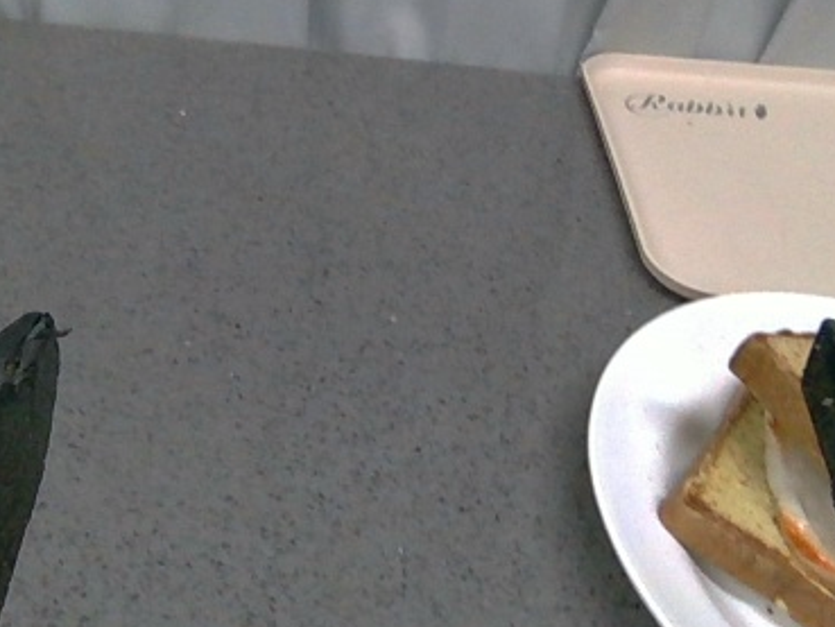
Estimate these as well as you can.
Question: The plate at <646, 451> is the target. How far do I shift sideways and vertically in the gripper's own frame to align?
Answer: right: 109 millimeters, down: 198 millimeters

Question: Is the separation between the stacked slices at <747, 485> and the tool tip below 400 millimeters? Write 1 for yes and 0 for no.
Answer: 1

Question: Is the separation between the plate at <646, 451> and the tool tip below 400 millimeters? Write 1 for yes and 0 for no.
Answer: 1

